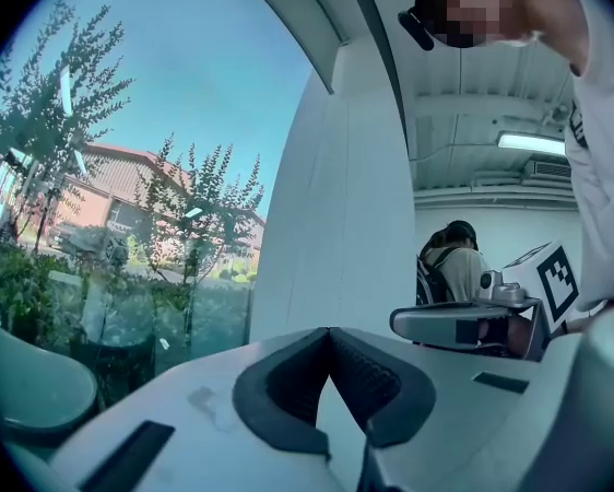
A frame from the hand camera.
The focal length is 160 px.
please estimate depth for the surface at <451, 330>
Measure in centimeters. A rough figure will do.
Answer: ~10 cm
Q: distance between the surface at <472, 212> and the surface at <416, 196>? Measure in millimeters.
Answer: ~953 mm
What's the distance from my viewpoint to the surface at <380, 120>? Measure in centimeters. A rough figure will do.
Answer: ~33 cm
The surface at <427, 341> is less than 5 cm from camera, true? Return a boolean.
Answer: false
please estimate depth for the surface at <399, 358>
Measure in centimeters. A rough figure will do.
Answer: ~6 cm
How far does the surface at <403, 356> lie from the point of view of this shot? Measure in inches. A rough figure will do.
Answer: ~2 in
